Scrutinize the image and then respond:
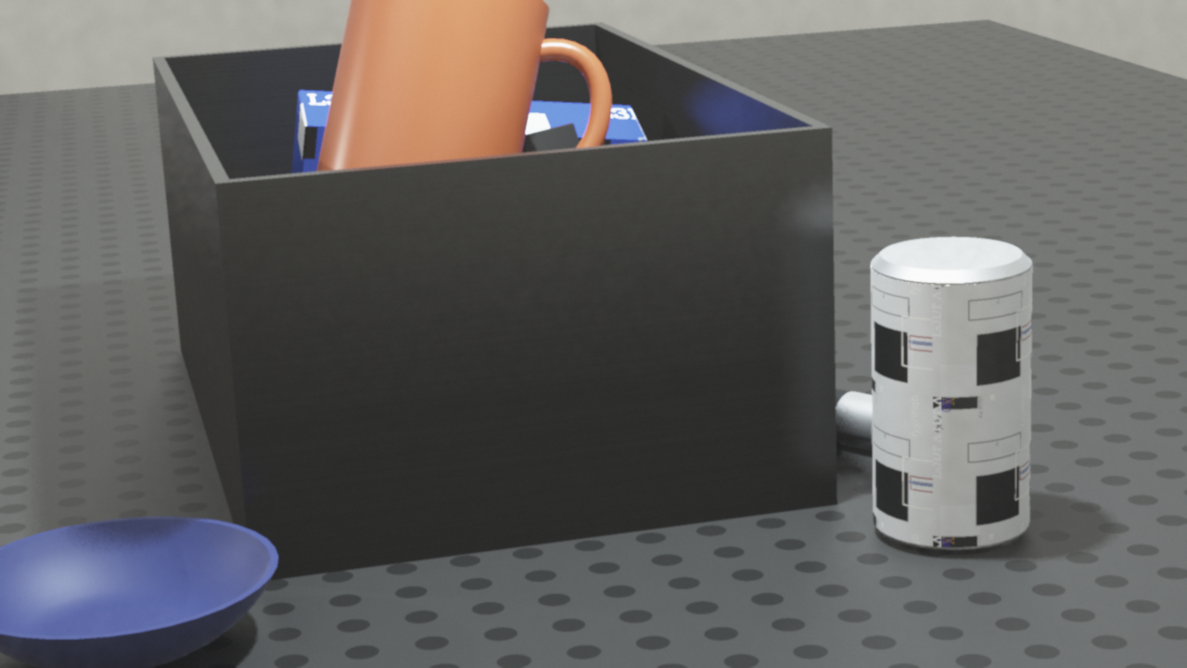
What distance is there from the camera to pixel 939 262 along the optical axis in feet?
2.947

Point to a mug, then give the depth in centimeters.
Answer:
[445, 82], 95.2 centimeters

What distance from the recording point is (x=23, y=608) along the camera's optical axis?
87.8 centimetres

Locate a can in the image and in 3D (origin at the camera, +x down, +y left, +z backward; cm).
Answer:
[951, 393], at (2.4, -14.5, -89.4)

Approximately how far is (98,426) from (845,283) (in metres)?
0.472

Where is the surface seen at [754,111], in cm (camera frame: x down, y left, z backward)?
(-10.2, -7.4, -101.5)

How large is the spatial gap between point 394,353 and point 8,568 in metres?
0.177

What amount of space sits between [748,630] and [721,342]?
0.147 m

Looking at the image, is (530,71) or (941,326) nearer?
(941,326)

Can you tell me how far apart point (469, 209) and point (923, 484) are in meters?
0.218

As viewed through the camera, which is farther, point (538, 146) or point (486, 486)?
point (538, 146)

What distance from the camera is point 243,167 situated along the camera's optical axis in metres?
1.252

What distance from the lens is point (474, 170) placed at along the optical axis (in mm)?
900

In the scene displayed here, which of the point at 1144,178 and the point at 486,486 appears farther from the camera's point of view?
the point at 1144,178

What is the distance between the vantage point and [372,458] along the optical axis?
3.019 feet

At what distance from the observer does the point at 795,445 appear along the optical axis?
968 millimetres

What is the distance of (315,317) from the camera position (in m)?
0.899

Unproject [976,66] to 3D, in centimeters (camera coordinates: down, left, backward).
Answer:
(-26.1, -37.3, -214.7)

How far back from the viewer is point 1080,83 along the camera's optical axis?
2.023 metres
